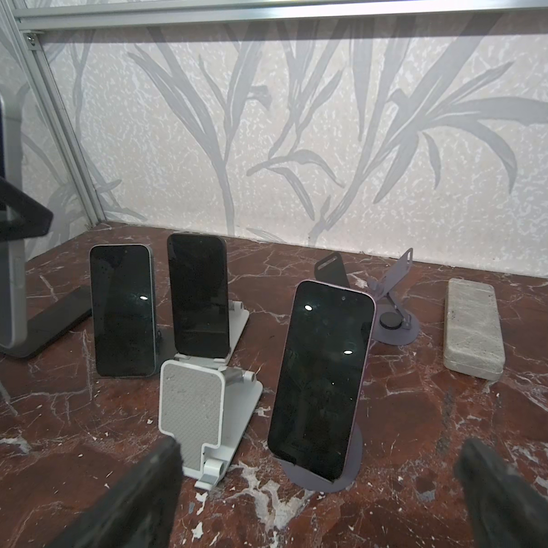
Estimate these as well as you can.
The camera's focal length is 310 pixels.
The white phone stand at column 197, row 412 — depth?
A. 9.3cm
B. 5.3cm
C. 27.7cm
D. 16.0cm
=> C
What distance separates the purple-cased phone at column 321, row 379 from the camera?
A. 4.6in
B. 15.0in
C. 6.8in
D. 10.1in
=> D
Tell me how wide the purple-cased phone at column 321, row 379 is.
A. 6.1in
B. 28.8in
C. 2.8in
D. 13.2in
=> C
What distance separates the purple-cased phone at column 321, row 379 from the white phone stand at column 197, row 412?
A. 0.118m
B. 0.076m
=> A
